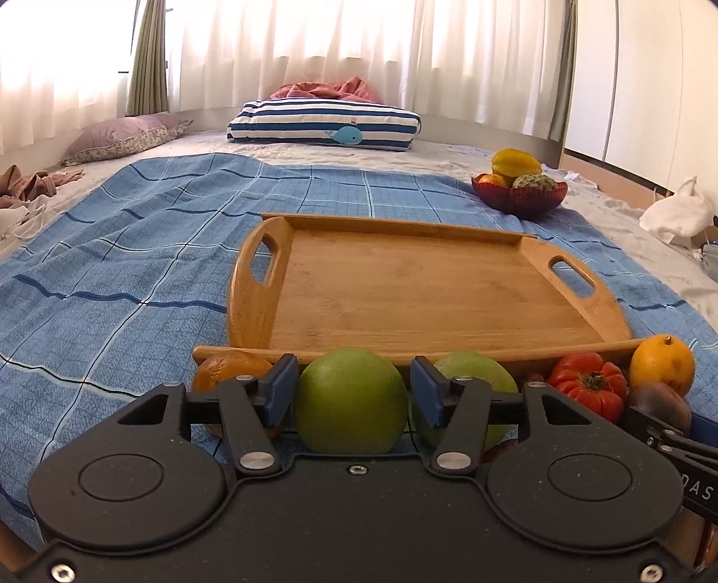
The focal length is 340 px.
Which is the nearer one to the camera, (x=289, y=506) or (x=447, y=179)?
(x=289, y=506)

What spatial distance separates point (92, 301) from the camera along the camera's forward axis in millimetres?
238

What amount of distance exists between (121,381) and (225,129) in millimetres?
1718

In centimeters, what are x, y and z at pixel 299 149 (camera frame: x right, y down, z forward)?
(-19.3, -44.1, 103.3)

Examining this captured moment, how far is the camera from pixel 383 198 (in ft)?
1.887

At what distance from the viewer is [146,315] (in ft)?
0.766

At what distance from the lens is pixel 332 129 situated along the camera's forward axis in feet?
3.613

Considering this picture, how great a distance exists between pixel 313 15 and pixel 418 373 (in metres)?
1.832

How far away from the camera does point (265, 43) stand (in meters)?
1.332

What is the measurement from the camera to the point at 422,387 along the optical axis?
0.117 m

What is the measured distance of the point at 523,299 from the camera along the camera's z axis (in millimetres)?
306

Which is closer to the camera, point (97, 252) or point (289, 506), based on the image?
point (289, 506)

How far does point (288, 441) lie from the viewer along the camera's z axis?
0.154m

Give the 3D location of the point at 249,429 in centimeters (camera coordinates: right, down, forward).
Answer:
(-2.6, 3.5, 7.1)

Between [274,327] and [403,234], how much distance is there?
0.229 m

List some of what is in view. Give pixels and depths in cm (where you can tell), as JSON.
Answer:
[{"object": "wooden tray", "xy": [417, 291], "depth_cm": 30.0}, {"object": "green apple", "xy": [350, 399], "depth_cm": 12.9}, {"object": "striped pillow", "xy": [323, 123], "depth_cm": 109.3}, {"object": "blue checked blanket", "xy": [134, 269], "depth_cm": 28.6}, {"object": "brownish orange fruit", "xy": [229, 372]}]

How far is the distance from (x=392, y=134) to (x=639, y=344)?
1.077m

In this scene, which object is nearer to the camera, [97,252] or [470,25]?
[97,252]
